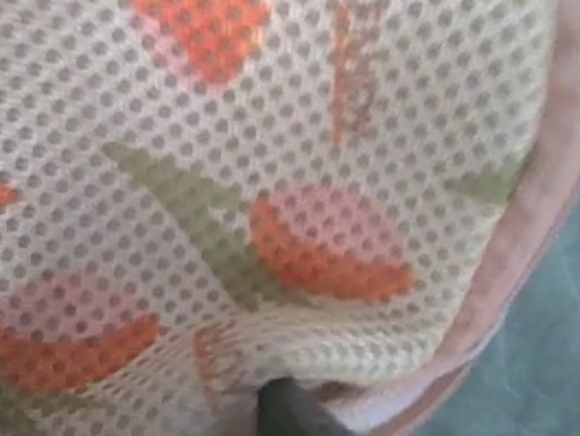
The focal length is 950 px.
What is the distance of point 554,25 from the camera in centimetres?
13.9

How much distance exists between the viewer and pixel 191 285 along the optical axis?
143 millimetres

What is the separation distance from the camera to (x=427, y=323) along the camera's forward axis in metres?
0.144

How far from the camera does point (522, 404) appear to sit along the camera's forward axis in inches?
9.21

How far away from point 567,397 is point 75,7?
6.34 inches

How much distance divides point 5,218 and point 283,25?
0.049 metres

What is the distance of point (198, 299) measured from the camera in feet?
0.471

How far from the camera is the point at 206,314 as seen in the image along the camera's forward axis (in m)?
0.144

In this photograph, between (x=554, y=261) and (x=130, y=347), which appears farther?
(x=554, y=261)

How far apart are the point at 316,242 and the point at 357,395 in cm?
2.6

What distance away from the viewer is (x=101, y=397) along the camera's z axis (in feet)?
0.453

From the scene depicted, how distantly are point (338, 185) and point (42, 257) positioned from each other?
1.77 inches

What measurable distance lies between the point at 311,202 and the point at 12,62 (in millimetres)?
48

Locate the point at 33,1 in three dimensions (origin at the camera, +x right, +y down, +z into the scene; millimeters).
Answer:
(-37, -31, 133)

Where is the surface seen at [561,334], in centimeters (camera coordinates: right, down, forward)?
(6.4, 2.8, 23.6)

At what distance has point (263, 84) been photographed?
0.458 feet

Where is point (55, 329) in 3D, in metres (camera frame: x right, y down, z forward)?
(-0.036, 0.017, 0.139)

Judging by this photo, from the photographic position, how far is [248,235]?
5.64 inches

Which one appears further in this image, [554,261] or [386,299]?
[554,261]

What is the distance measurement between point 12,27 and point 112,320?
0.149 feet

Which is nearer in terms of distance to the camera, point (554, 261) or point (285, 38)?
point (285, 38)
